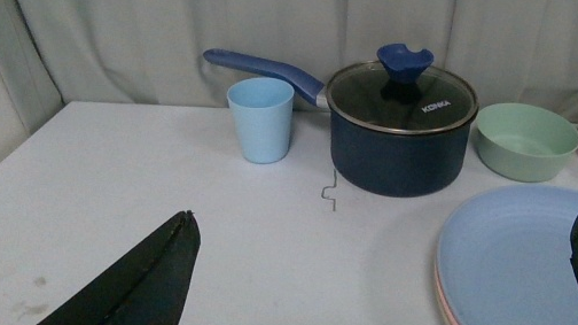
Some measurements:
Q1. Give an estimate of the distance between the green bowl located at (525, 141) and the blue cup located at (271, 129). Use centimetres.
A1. ~32.8 cm

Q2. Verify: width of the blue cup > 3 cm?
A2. yes

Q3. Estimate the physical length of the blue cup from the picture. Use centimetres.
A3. ~10.2 cm

